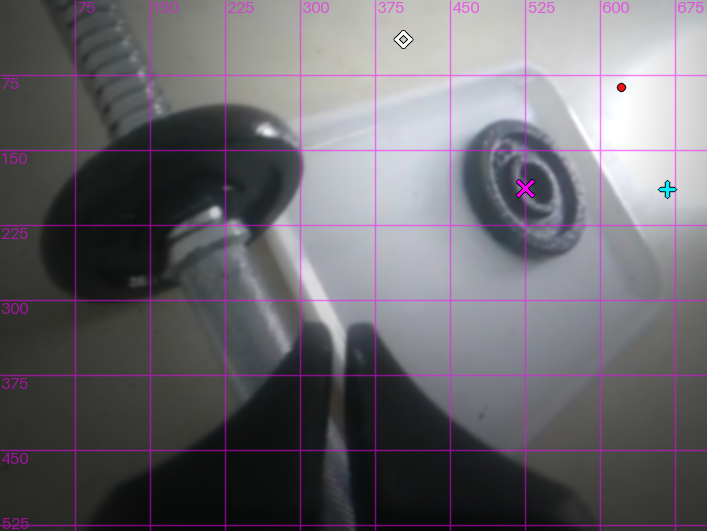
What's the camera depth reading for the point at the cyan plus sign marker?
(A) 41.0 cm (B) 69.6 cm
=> (A) 41.0 cm
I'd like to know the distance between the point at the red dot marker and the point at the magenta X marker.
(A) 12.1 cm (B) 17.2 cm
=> (B) 17.2 cm
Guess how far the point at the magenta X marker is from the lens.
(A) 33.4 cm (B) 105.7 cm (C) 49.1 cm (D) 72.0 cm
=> (A) 33.4 cm
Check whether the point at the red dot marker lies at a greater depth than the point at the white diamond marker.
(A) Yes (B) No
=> (A) Yes
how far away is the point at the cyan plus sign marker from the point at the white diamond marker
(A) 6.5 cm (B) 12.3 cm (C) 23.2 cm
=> (C) 23.2 cm
